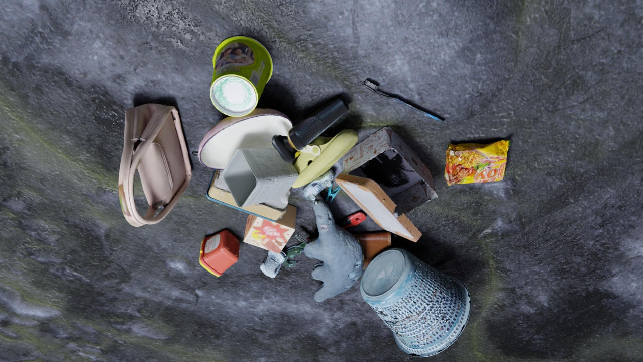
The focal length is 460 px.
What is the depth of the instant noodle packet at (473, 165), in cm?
97.4
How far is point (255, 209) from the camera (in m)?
0.963
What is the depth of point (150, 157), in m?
0.832
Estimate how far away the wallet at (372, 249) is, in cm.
116.6
